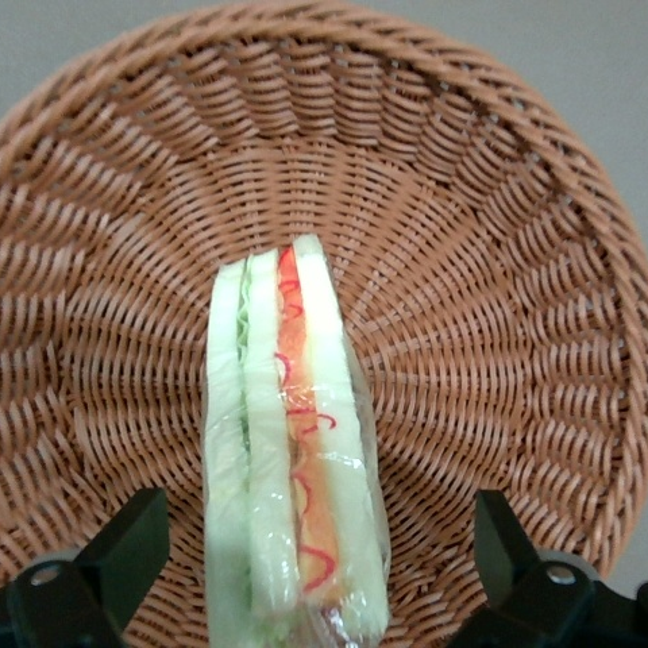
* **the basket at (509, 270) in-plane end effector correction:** 0.080 m to the right, then 0.066 m up
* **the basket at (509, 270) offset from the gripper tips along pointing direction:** 0.091 m
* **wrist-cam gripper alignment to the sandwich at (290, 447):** 0.009 m to the left, then 0.021 m up
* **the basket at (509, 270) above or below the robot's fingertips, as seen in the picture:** above
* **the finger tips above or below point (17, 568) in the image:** above
